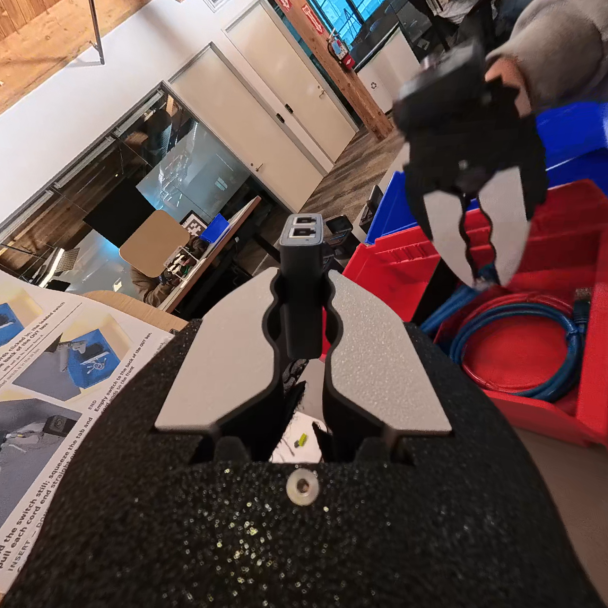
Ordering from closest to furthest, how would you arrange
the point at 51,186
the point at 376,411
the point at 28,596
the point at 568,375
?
the point at 28,596
the point at 376,411
the point at 568,375
the point at 51,186

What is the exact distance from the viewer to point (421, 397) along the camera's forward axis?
2.81 inches

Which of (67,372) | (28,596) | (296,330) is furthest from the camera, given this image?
(67,372)

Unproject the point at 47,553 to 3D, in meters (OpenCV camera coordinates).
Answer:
(-0.041, 0.040, 0.046)

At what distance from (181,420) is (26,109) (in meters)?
4.425

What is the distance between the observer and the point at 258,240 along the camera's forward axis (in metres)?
2.204

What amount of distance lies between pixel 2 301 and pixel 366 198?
2832mm

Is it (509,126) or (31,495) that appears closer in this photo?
(509,126)

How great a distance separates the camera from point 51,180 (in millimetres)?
2930

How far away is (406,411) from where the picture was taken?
0.068 meters

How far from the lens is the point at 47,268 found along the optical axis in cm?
127.8

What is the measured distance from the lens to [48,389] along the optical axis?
0.321 m

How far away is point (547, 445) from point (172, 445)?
0.307 meters

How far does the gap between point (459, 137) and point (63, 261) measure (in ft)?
5.582

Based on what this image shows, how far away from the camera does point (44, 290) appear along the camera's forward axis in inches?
15.46

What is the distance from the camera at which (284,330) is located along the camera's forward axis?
0.513m

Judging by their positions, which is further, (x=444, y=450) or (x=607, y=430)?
(x=607, y=430)

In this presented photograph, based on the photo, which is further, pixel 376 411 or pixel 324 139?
pixel 324 139

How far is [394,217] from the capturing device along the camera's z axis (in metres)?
0.527

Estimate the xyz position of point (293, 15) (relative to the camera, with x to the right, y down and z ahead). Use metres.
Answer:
(-0.120, -3.141, 2.910)

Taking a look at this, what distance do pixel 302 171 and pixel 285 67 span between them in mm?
1592

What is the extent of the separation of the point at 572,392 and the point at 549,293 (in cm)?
11.4

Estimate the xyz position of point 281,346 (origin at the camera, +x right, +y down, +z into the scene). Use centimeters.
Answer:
(-4.9, 9.1, 60.3)
